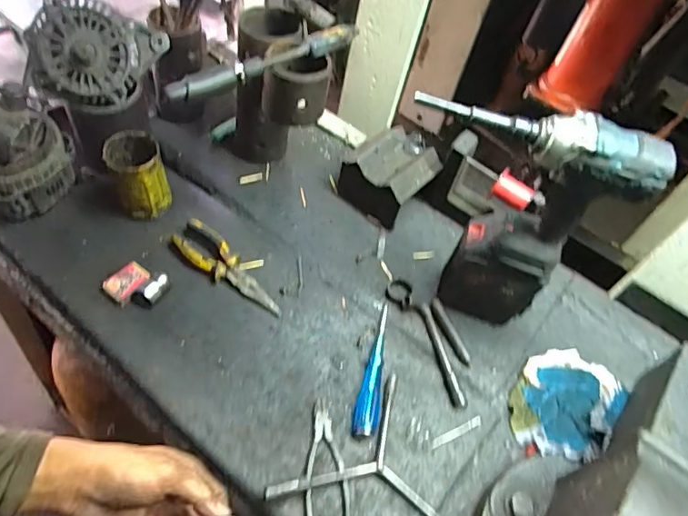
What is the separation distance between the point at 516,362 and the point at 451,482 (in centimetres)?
20.3

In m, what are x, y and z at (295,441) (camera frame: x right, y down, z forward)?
(-0.057, 0.219, 0.607)

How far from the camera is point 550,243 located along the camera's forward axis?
63.3cm

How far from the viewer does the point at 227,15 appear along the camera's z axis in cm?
90.0

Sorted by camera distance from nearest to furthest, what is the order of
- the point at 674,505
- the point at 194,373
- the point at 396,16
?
the point at 674,505 < the point at 194,373 < the point at 396,16

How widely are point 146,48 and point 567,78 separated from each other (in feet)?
2.342

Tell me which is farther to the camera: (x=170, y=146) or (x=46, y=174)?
(x=170, y=146)

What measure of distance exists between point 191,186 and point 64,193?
19.0 cm

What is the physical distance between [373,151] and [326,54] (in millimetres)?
169

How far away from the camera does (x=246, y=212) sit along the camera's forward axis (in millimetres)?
829

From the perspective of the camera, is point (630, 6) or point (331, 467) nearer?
point (331, 467)

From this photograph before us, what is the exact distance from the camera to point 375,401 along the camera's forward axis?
25.55 inches

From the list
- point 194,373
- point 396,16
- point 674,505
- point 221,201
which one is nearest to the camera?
point 674,505

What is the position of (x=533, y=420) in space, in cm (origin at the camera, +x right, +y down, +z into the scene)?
(24.5, 21.1, 67.2)

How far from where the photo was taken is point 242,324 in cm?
69.7

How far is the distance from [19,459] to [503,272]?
0.545 meters

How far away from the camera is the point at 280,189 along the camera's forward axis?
85.4cm

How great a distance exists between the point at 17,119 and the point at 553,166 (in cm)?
66.6

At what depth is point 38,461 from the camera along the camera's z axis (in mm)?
393

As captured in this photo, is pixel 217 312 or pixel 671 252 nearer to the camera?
pixel 217 312

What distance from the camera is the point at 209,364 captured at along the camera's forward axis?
66.1 cm

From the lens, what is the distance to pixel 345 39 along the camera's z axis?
0.709m

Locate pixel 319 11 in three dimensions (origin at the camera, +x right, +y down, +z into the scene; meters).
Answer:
(-0.035, -0.349, 0.724)
